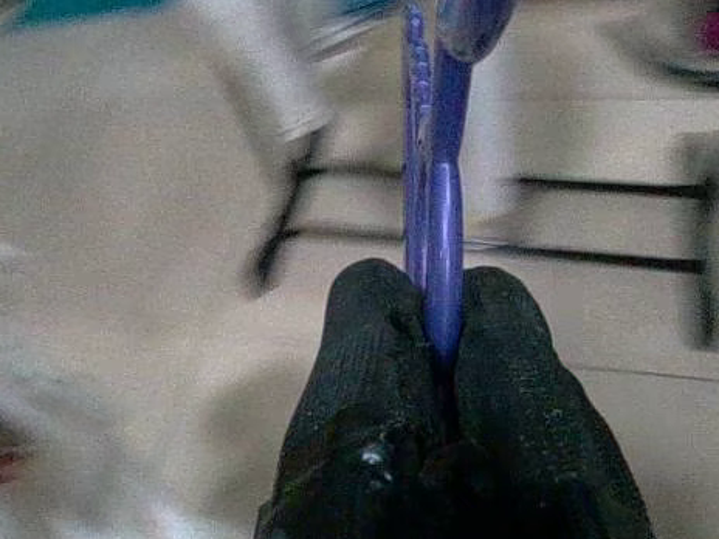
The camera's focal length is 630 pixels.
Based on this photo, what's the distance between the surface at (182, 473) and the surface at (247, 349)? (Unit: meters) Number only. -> 0.181
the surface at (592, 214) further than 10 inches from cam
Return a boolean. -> True
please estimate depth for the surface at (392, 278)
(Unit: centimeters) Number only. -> 8.3
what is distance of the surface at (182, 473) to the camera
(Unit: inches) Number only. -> 32.6
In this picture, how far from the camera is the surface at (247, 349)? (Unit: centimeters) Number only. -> 89.4
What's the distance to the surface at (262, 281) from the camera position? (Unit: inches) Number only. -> 37.3
